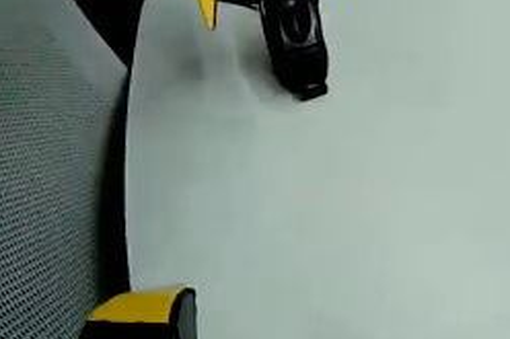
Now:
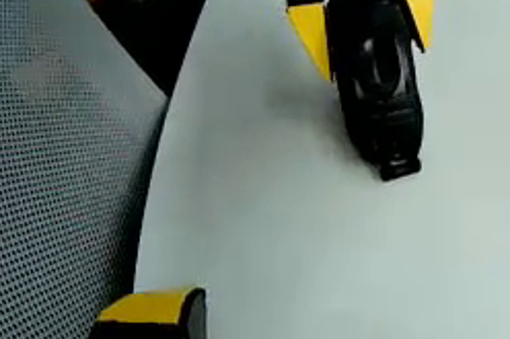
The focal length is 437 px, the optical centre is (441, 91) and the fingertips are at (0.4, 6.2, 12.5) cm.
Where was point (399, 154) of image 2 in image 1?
[312, 80]
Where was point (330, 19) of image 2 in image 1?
out of view
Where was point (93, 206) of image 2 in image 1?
[71, 173]
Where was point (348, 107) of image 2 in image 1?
[273, 50]
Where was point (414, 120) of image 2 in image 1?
[321, 54]
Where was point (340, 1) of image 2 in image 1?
out of view
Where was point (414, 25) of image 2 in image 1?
out of view
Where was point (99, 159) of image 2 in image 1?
[76, 129]
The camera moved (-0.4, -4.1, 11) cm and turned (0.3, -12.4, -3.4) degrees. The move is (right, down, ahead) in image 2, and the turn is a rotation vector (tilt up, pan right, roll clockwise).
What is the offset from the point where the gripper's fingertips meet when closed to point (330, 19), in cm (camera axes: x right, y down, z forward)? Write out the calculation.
In image 1: out of view, so can't triangulate
Estimated depth ≈ 24.0 cm
Right of the camera ≈ -6.3 cm
Down from the camera ≈ -4.1 cm
From the fingertips = (right, down, depth) - fingertips = (-6.3, -4.1, 24.0) - (0.4, 6.2, 12.5) = (-6.7, -10.3, 11.5) cm
Between the fingers? no
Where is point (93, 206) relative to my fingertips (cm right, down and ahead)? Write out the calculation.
In image 1: (71, 173)
Lens distortion: too large to triangulate
Estimated depth ≈ 20.6 cm
Right of the camera ≈ -22.2 cm
Down from the camera ≈ 7.3 cm
From the fingertips = (right, down, depth) - fingertips = (-22.2, 7.3, 20.6) - (0.4, 6.2, 12.5) = (-22.6, 1.1, 8.1) cm
Between the fingers? no
